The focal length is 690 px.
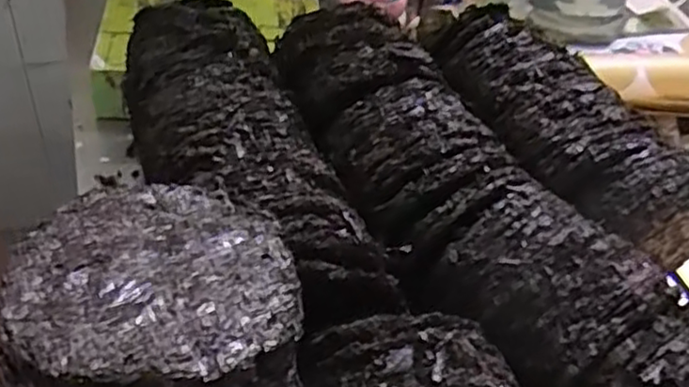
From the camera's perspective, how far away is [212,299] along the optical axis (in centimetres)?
45.6

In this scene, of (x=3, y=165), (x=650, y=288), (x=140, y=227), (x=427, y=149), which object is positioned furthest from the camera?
(x=3, y=165)

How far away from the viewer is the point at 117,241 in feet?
1.61

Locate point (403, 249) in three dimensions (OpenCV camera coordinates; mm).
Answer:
(60, 57, 703)

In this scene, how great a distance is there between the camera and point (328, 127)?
82.4 cm

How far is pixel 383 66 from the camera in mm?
826

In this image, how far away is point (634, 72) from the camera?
1157 millimetres

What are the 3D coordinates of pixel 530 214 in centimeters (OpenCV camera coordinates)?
(18.0, 2.1, 68.1)

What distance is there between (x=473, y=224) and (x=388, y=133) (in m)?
0.15

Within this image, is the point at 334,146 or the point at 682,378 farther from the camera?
the point at 334,146

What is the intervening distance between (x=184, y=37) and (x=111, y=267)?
48.4cm

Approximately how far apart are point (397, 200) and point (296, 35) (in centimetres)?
32.1

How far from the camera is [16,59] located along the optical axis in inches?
55.84

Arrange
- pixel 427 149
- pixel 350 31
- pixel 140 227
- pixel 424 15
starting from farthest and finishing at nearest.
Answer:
pixel 424 15
pixel 350 31
pixel 427 149
pixel 140 227

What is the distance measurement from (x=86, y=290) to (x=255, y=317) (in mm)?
115

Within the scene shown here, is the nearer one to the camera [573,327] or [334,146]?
[573,327]

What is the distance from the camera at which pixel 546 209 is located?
0.69 m

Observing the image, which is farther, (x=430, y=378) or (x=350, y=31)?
(x=350, y=31)

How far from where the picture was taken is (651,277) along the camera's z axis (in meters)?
0.64

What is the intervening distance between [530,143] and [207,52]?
1.323ft

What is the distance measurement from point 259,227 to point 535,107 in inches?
17.89

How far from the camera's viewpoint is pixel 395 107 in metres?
0.79

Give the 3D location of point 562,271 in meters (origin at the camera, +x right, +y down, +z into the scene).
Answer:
(0.199, 0.072, 0.644)
